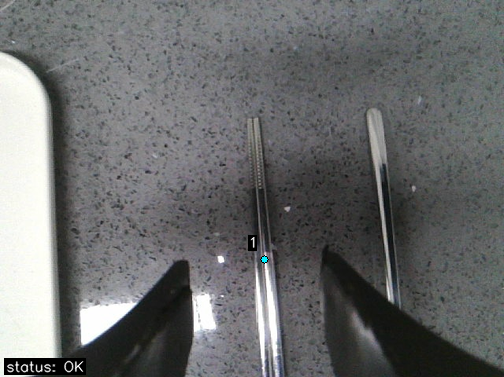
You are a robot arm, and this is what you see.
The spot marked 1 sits 95 millimetres from the gripper's fingertips.
